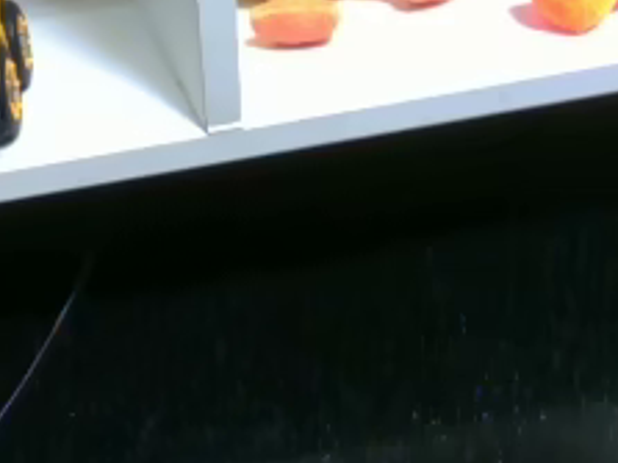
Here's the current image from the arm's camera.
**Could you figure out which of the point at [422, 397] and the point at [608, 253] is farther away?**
the point at [608, 253]

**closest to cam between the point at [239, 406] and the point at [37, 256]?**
the point at [239, 406]

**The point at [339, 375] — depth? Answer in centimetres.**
approx. 34.4 cm

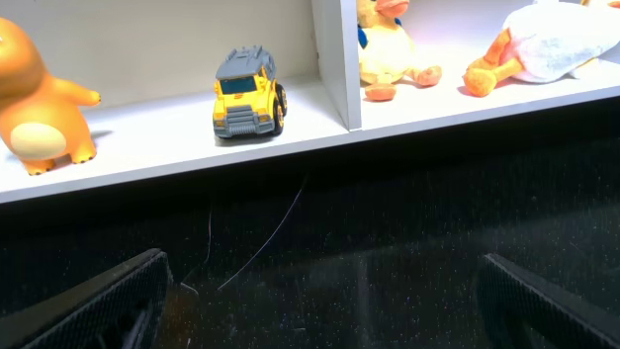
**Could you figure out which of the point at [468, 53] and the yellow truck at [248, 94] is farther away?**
the point at [468, 53]

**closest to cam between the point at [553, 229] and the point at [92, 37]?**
the point at [553, 229]

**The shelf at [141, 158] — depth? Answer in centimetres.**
approx. 31.0 cm

